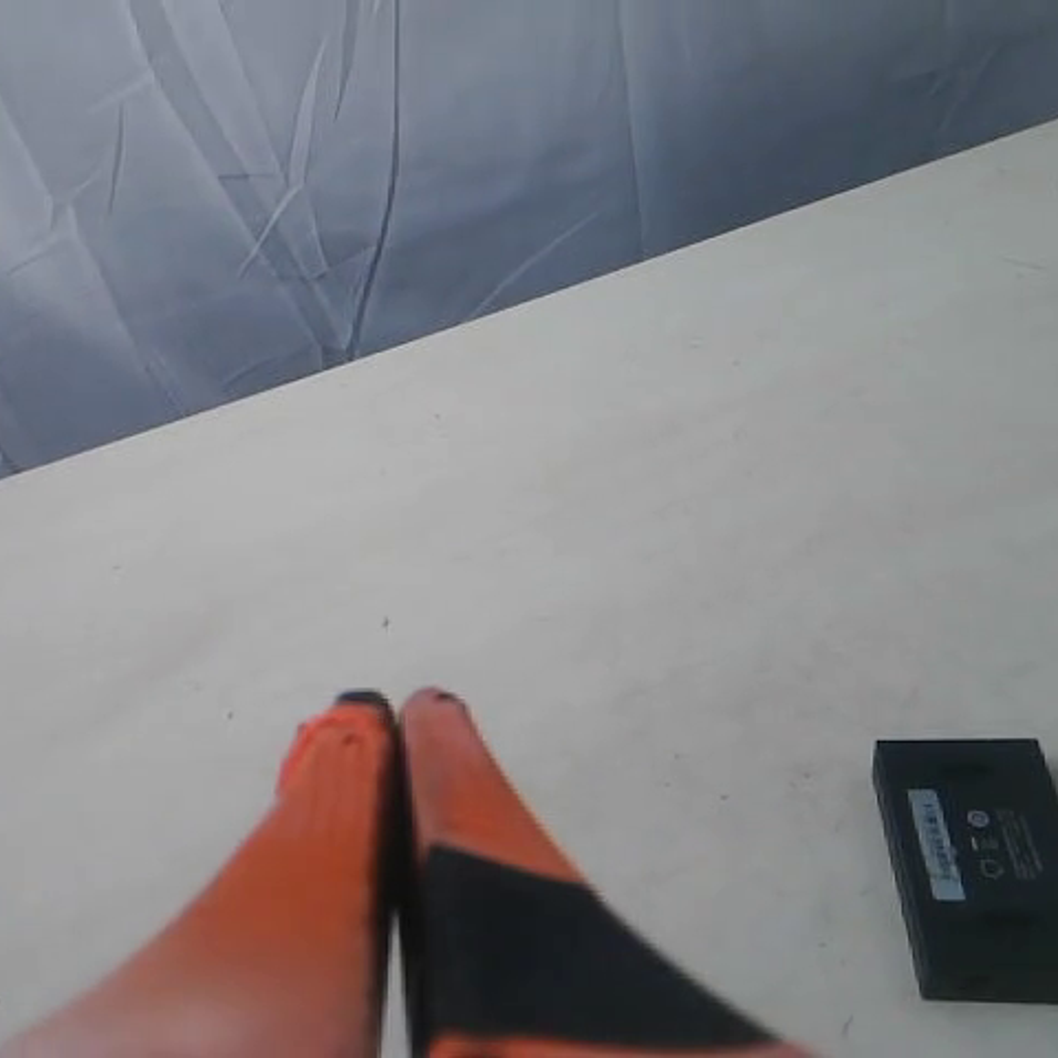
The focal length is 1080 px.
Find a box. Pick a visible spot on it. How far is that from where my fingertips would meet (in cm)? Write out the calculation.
Where the fingertips would meet: pixel (405, 769), depth: about 12.0 cm
Box: pixel (988, 865), depth: about 35.4 cm
Forward = object depth - fingertip depth = 35.4 - 12.0 = 23.4 cm
Right of the fingertips: about 19.1 cm
Down from the fingertips: about 9.2 cm
Total distance = sqrt(forward^2 + right^2 + down^2) = sqrt(23.4^2 + 19.1^2 + 9.2^2) = 31.6 cm
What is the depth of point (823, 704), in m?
0.443
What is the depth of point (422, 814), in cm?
9.2
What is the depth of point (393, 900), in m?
0.105
